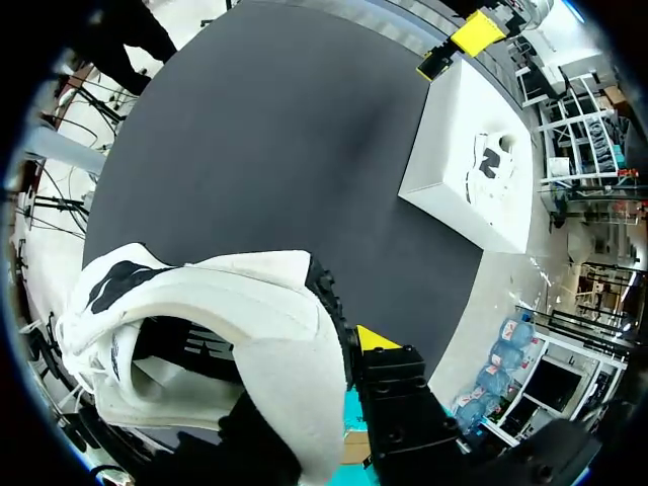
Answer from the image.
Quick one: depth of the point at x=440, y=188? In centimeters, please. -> 28.7 cm
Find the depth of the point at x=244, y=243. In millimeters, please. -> 339 mm
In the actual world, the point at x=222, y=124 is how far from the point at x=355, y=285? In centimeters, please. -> 40.5 cm
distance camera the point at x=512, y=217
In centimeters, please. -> 38.9 cm
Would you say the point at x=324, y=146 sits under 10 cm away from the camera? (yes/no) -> No
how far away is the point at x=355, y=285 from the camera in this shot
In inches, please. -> 15.5 in
